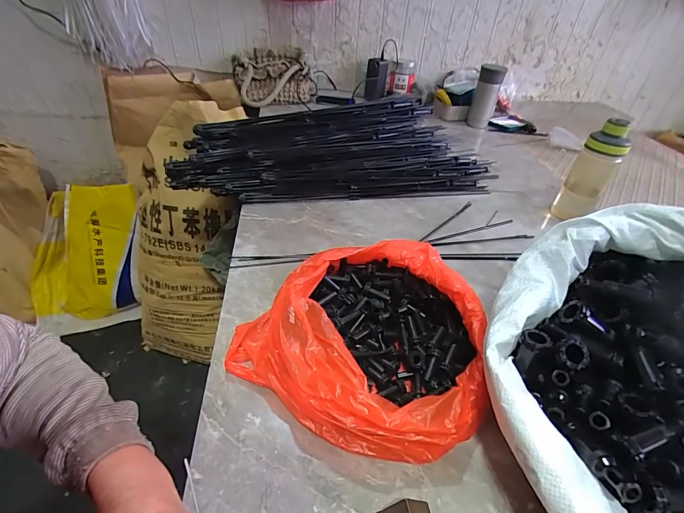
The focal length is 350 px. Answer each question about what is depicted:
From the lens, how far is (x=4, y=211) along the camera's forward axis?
4.628ft

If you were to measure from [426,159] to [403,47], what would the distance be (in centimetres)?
65.6

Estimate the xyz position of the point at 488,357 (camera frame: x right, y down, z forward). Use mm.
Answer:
(131, 90, 314)

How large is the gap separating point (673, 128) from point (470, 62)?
3.565 feet

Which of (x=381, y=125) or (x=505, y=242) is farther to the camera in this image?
(x=381, y=125)

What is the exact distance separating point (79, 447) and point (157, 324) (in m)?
1.027

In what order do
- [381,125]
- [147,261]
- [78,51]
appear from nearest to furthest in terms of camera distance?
1. [381,125]
2. [147,261]
3. [78,51]

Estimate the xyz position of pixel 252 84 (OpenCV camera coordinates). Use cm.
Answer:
(-32.8, -63.2, 129.3)

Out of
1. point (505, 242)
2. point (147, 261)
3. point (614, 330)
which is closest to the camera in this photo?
point (614, 330)

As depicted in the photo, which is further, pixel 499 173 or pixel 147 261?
pixel 147 261

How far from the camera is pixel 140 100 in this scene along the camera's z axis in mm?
1288

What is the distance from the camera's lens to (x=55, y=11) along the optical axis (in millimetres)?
1164

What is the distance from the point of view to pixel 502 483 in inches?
13.00

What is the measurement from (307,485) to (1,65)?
71.11 inches

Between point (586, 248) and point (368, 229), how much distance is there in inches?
13.98

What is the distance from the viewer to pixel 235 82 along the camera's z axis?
4.260 ft

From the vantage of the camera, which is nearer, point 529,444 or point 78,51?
point 529,444

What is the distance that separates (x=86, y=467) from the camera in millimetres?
269

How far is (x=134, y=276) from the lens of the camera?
1.436 m

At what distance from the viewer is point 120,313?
4.778ft

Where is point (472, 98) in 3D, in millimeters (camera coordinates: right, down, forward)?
(422, -510, 1138)

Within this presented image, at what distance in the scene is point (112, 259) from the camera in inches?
54.69

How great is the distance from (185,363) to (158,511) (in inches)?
46.80
